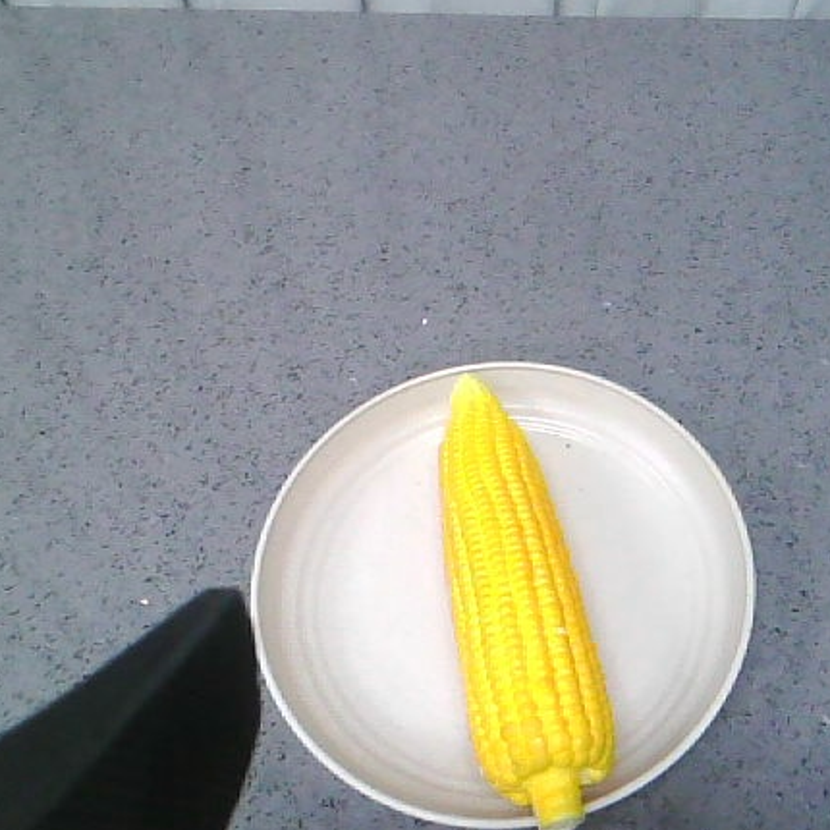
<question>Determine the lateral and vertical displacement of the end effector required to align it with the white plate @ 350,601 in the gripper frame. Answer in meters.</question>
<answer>Left by 0.079 m, down by 0.148 m</answer>
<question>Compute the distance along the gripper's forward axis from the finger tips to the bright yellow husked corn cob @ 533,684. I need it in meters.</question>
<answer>About 0.167 m</answer>
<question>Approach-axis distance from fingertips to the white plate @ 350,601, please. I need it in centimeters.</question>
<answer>About 23.5 cm</answer>
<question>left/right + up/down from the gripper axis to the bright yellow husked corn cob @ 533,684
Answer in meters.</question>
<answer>Left by 0.004 m, down by 0.136 m</answer>
